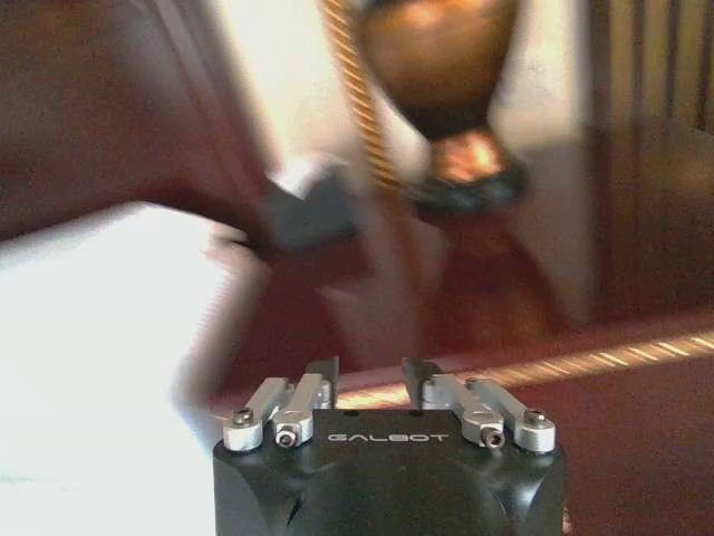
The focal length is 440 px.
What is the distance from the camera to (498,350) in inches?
15.24

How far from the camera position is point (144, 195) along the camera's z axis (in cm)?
74.9

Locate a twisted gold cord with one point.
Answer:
[357,101]

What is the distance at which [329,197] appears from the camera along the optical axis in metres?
0.620
